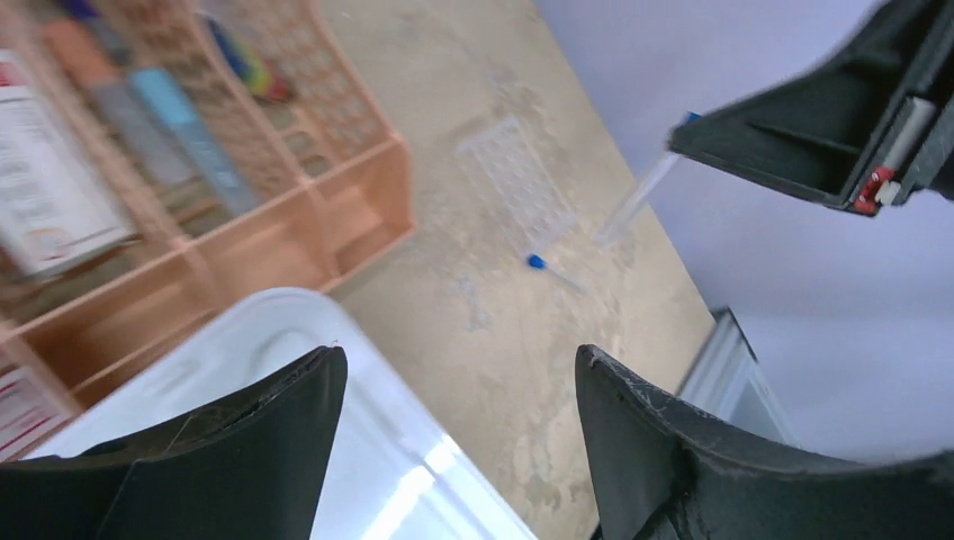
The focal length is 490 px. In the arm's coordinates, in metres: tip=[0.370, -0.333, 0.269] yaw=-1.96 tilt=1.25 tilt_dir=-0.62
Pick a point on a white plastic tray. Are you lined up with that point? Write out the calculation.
White plastic tray: pixel (405, 489)
Spot straight below the gripper: (274, 408)
Error right in the picture ≈ 0.031 m
Error up in the picture ≈ -0.044 m
Picture right, in the arm's axes = (cos(yaw), sin(yaw)) = (cos(-1.96), sin(-1.96)) = (-0.379, -0.925)
Picture up, in the arm's axes = (-sin(yaw), cos(yaw)) = (0.925, -0.379)
Move = error right · picture right + error up · picture up = 0.031 · (-0.379, -0.925) + (-0.044) · (0.925, -0.379) = (-0.052, -0.012) m
Goal = tip + move = (0.370, -0.333) + (-0.052, -0.012) = (0.318, -0.345) m
Length of the move = √((-0.052)² + (-0.012)²) = 0.053 m
Lined up (within 0.02 m)? 0.053 ≥ 0.02, so no
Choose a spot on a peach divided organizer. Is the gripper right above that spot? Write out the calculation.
Peach divided organizer: pixel (167, 264)
Spot straight below the gripper: (274, 408)
Error right in the picture ≈ -0.083 m
Error up in the picture ≈ 0.064 m
Picture right, in the arm's axes = (cos(yaw), sin(yaw)) = (cos(-1.96), sin(-1.96)) = (-0.379, -0.925)
Picture up, in the arm's axes = (-sin(yaw), cos(yaw)) = (0.925, -0.379)
Move = error right · picture right + error up · picture up = -0.083 · (-0.379, -0.925) + 0.064 · (0.925, -0.379) = (0.091, 0.053) m
Goal = tip + move = (0.370, -0.333) + (0.091, 0.053) = (0.461, -0.280) m
Length of the move = √(0.091² + 0.053²) = 0.105 m
Lined up (within 0.02 m)? 0.105 ≥ 0.02, so no
